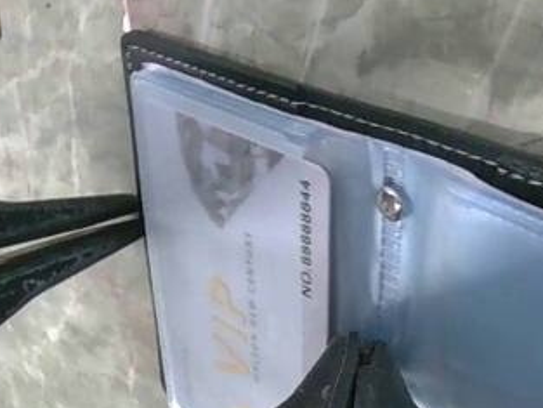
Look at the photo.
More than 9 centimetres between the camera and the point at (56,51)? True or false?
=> true
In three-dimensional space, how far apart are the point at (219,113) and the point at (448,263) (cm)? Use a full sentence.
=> The distance separating the point at (219,113) and the point at (448,263) is roughly 5.5 centimetres.
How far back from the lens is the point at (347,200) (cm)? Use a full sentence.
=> Measured from the camera, the point at (347,200) is 13.5 centimetres away.
